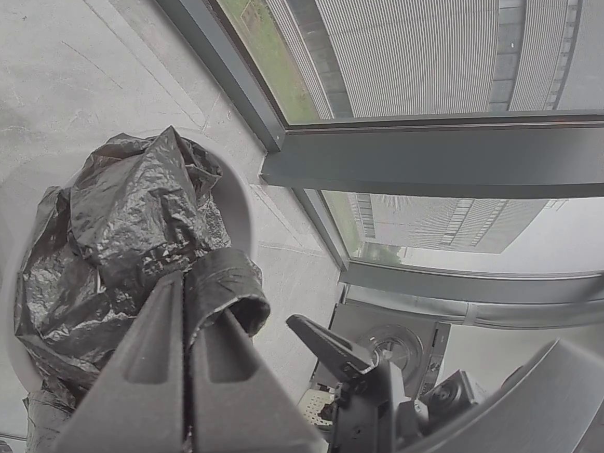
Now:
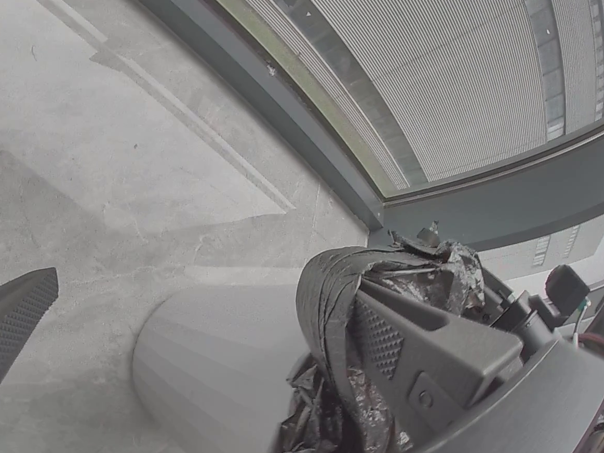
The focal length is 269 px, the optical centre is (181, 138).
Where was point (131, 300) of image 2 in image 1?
[1, 155]
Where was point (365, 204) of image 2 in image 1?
[265, 125]
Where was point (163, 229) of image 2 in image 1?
[39, 96]
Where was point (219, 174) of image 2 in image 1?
[107, 57]
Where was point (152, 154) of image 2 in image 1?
[40, 27]
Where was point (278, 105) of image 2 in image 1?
[183, 6]
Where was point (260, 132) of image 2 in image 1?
[162, 30]
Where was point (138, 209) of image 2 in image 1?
[17, 73]
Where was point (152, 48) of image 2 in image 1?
out of view
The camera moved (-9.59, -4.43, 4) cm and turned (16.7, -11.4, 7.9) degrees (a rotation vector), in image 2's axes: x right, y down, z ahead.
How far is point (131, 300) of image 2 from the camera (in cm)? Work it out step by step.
Match in image 1: (1, 155)
Lens distortion: too large to triangulate
Depth by eye ~ 27.2 cm
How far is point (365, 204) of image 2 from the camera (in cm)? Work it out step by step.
Match in image 1: (265, 125)
Lens distortion: too large to triangulate
Depth by eye ~ 55.6 cm
